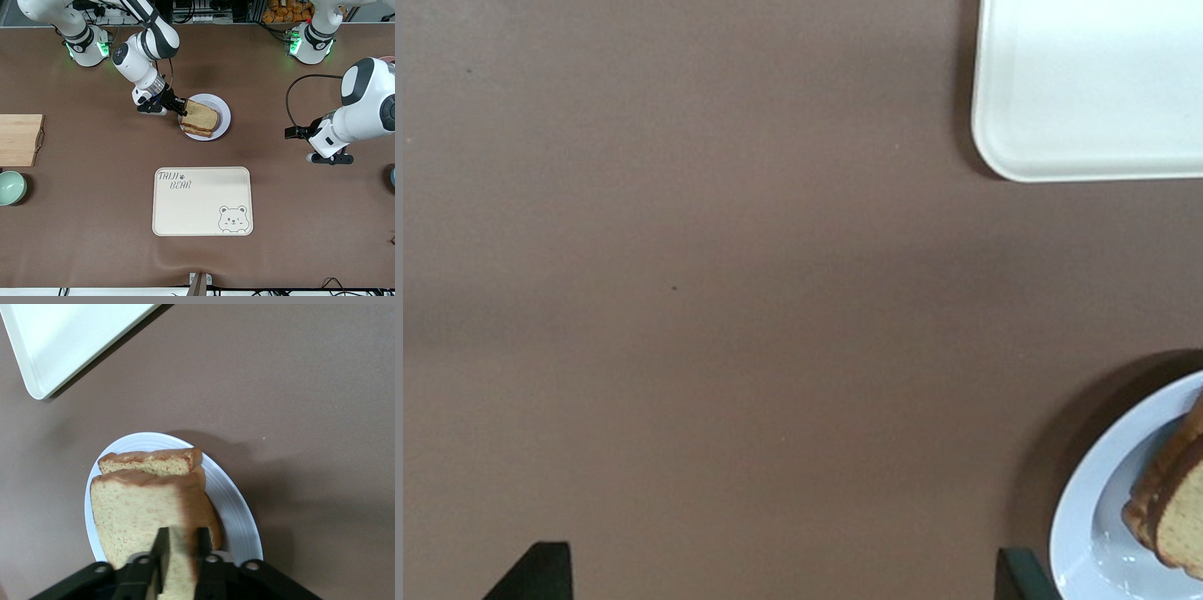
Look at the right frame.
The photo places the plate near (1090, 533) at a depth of 18 in.
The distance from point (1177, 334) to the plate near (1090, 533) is 6 in.
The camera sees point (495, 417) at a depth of 16 in.
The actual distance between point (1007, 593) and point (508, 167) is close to 12 in.
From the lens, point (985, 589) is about 19 in away.
